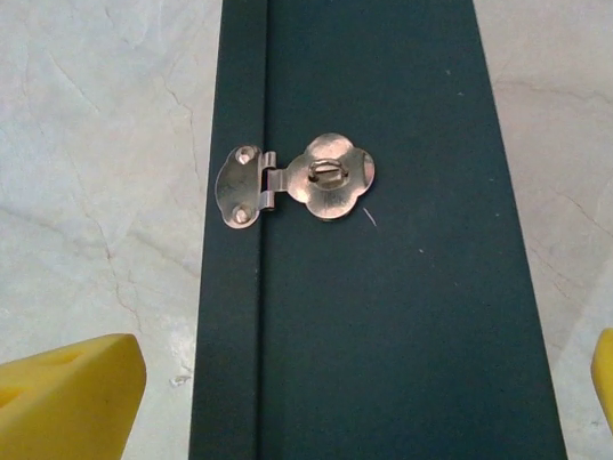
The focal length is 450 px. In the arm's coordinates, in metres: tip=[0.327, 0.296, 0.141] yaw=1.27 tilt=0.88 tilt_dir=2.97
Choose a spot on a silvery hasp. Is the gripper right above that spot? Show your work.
Silvery hasp: at (303, 180)
Going straight down, the gripper lands at: (371, 358)
Error right in the picture ≈ -0.015 m
Error up in the picture ≈ 0.042 m
Picture right, in the arm's axes = (cos(yaw), sin(yaw)) = (cos(1.27), sin(1.27)) = (0.296, 0.955)
Picture up, in the arm's axes = (-sin(yaw), cos(yaw)) = (-0.955, 0.296)
Move = error right * picture right + error up * picture up = -0.015 * (0.296, 0.955) + 0.042 * (-0.955, 0.296) = (-0.045, -0.002) m
Target = tip + move = (0.327, 0.296) + (-0.045, -0.002) = (0.282, 0.294) m
Distance to move = sqrt((-0.045)^2 + (-0.002)^2) = 0.045 m
Lined up (within 0.02 m)? 0.045 >= 0.02, so no
